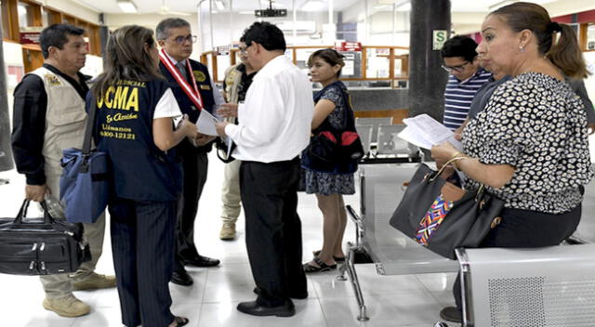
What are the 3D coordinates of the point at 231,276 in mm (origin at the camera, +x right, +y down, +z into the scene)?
(-433, 735, 3309)

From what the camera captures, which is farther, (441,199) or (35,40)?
(35,40)

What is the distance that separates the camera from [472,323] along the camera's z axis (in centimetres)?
138

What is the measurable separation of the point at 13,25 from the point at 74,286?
9234 millimetres

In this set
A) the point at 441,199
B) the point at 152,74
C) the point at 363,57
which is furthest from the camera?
the point at 363,57

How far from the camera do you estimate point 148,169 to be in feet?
7.23

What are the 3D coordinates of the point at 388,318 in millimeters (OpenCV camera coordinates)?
(477, 815, 2676)

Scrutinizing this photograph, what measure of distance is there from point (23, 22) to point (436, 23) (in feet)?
31.1

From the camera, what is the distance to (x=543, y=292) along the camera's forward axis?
4.50 feet

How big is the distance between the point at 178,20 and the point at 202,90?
441mm

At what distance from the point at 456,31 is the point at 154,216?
20224 mm

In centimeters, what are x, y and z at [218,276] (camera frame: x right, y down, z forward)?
(-51, 74, 331)

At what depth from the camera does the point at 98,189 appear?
7.11 feet

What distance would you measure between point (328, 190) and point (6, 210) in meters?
3.89

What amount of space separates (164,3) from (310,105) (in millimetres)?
14139

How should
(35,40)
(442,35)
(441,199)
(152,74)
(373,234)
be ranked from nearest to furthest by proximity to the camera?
(441,199)
(152,74)
(373,234)
(442,35)
(35,40)

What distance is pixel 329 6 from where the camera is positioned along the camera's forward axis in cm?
1233

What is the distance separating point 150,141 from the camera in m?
2.19

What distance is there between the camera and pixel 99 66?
16031 mm

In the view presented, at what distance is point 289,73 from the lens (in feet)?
7.94

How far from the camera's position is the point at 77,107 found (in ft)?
8.70

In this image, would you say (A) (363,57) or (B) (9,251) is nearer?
(B) (9,251)

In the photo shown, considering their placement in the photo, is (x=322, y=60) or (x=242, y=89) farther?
(x=242, y=89)
